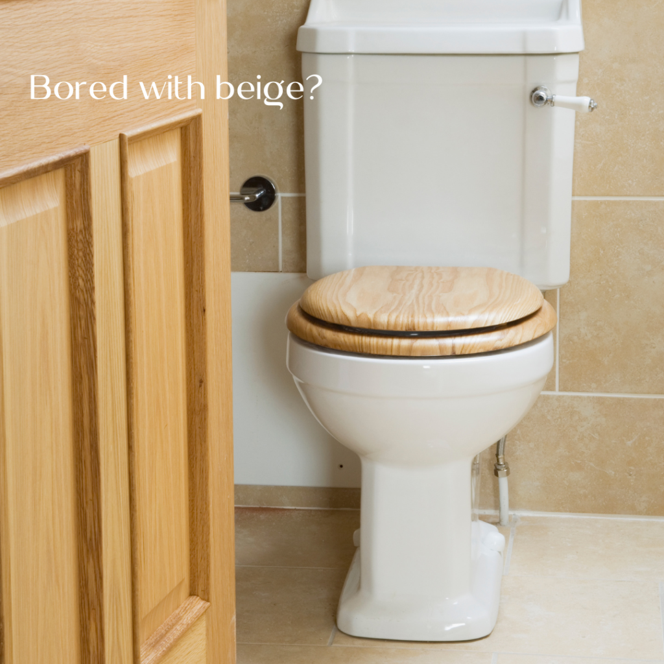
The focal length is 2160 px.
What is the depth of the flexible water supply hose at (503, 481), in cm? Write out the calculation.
Edge pixels: (503, 436), (502, 525)
Actual size ≈ 14.9 cm
Size in the image = √((503 − 502)² + (525 − 436)²) = 89 px
Distance = focal length × actual size / size in the image = 2160 × 14.9 / 89 = 361.6 cm
